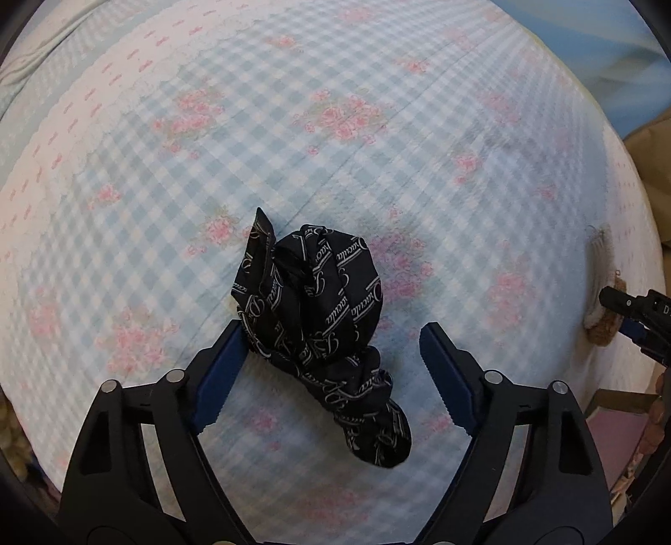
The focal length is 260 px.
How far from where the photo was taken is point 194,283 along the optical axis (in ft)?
0.356

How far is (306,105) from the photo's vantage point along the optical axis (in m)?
0.133

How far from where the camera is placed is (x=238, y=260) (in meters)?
0.114

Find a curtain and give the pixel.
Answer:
[650,146]

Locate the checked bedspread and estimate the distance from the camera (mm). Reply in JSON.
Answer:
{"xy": [335, 125], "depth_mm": 133}

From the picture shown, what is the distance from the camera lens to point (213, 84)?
0.129 metres

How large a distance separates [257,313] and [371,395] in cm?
5.6

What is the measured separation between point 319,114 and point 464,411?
158 mm

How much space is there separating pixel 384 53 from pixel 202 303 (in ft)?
0.705

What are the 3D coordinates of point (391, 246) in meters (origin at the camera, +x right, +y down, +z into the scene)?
(0.028, -0.008, 0.126)

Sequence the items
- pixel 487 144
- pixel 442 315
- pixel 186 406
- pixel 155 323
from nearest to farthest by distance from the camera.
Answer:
pixel 186 406 < pixel 155 323 < pixel 442 315 < pixel 487 144

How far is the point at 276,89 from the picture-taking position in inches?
5.24

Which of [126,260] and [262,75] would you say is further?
[262,75]

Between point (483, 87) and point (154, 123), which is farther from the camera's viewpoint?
point (483, 87)

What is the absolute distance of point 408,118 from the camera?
141mm

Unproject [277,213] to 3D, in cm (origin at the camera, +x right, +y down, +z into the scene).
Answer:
(-2.7, -2.4, 12.1)

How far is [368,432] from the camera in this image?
0.091 metres

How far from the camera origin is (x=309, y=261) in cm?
10.4

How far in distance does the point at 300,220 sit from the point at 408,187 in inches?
2.40
